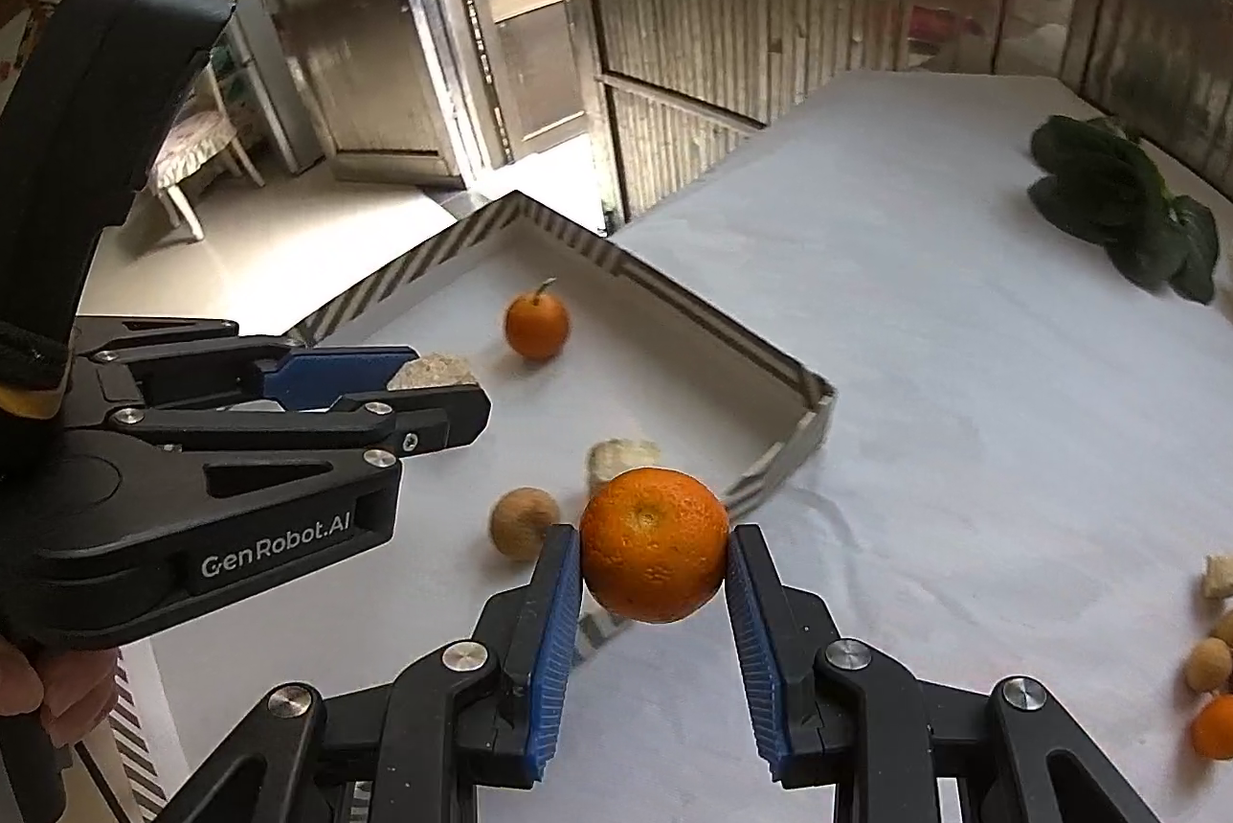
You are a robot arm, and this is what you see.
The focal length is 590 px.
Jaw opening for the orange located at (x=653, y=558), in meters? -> 0.029 m or so.
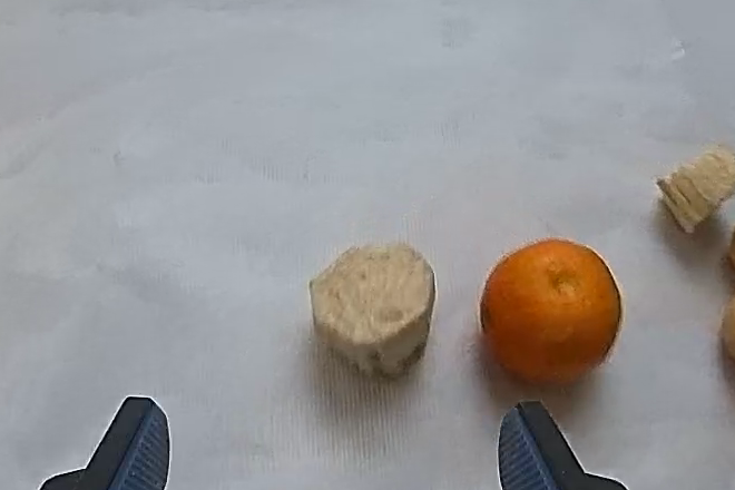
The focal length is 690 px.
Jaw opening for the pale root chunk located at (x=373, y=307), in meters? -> 0.026 m or so.
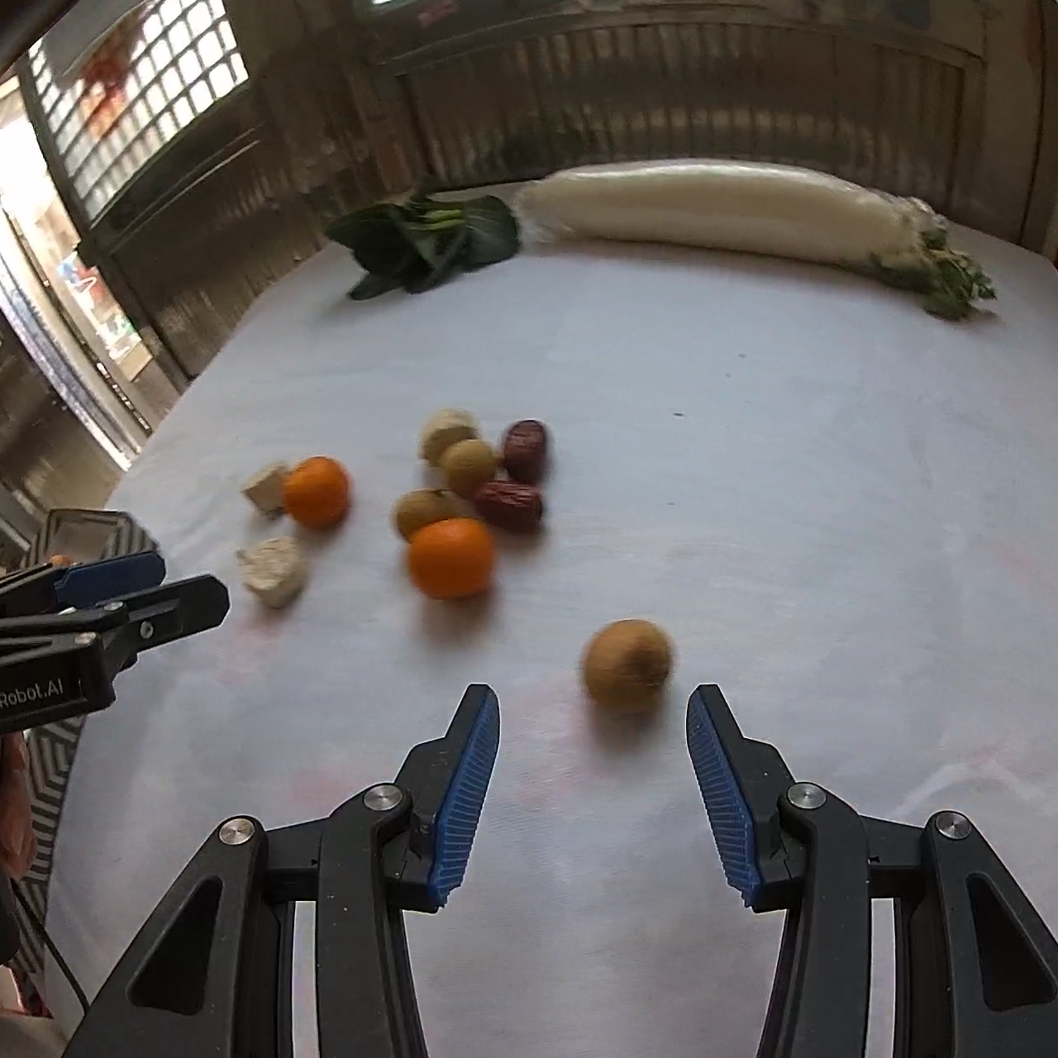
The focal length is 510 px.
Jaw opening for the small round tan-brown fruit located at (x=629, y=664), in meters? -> 0.025 m or so.
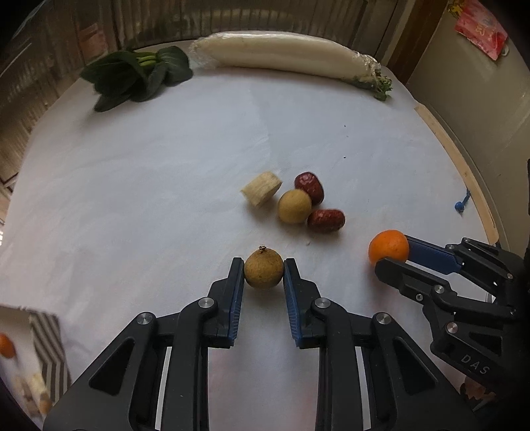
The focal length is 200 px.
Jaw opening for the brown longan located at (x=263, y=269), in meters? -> 0.024 m or so.
